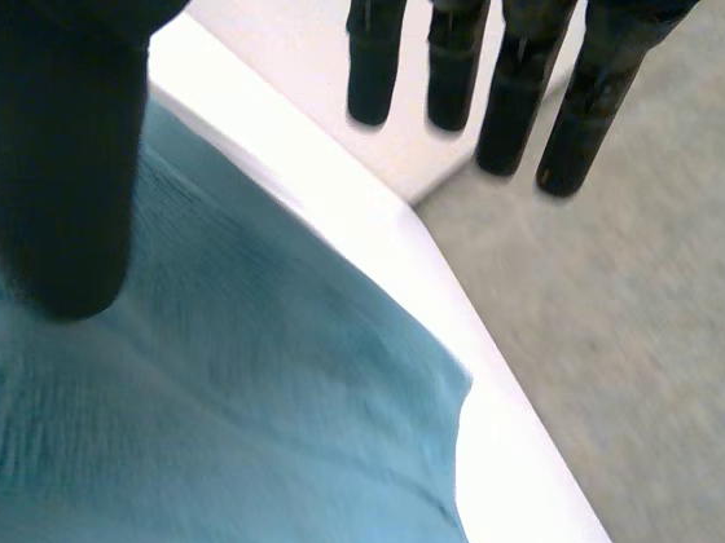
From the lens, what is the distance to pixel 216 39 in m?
0.56

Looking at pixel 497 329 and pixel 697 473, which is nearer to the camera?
pixel 697 473

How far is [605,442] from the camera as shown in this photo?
0.55m

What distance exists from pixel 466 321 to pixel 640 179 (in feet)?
0.94

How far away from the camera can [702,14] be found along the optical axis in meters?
0.68

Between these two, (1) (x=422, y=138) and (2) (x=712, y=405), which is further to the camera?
(1) (x=422, y=138)

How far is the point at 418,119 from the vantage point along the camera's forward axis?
2.383 ft

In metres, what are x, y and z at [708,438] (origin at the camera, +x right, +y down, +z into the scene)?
(0.343, 0.166, 0.499)

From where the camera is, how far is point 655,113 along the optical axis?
66.3 cm

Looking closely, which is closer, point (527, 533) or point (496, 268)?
point (527, 533)

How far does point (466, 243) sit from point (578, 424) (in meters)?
0.30

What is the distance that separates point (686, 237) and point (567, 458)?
28.8 cm

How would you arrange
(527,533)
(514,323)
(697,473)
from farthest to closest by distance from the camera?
(514,323) → (697,473) → (527,533)

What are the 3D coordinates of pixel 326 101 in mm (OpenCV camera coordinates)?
(-46, -220, 661)

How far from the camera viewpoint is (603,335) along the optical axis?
596 millimetres

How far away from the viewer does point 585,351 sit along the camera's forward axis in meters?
0.60

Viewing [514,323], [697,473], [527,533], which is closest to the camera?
[527,533]

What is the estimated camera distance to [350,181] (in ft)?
2.04

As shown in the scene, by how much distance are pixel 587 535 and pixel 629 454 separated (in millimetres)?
117

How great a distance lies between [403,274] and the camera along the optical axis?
1.774ft

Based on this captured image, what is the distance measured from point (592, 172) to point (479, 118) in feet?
0.60

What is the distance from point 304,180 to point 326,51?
22.5 cm

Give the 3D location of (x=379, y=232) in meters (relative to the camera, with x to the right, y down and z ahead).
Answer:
(0.020, -0.044, 0.574)
